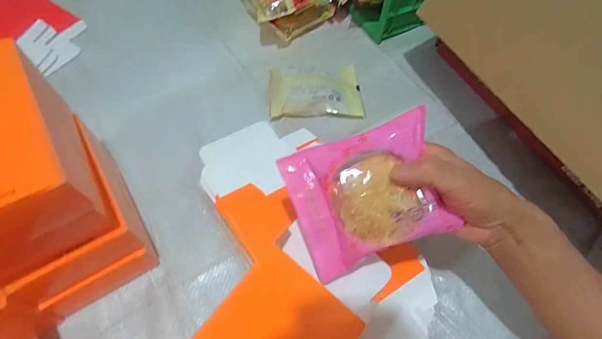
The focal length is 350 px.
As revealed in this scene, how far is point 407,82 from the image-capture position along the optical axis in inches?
20.14

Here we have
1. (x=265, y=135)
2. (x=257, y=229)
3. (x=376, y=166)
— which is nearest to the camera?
(x=376, y=166)

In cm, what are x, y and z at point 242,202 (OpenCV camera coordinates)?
(-6.2, 3.5, 37.2)

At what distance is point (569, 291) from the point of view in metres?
0.27

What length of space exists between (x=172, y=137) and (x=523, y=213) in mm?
399

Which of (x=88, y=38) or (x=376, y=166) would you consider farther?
(x=88, y=38)

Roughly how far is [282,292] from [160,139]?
0.960ft

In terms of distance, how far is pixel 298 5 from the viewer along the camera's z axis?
523mm

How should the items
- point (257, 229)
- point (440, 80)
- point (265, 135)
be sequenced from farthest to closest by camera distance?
point (440, 80) > point (265, 135) > point (257, 229)

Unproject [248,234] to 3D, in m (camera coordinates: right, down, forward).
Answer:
(-0.053, 0.066, 0.353)

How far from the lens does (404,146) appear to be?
26.1 cm

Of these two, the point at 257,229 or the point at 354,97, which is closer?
the point at 257,229

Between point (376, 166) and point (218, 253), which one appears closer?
point (376, 166)

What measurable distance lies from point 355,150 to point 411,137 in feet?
0.14

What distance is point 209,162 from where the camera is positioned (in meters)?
0.42

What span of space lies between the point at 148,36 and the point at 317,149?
1.426 feet

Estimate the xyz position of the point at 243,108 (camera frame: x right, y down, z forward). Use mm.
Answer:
(-78, -84, 483)

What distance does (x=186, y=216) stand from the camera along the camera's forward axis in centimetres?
40.3

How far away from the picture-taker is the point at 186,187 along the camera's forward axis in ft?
1.38

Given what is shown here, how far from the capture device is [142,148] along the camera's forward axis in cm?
44.9

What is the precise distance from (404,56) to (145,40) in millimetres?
410

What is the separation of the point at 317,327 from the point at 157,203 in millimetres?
246

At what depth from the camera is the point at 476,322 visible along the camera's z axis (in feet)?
1.16
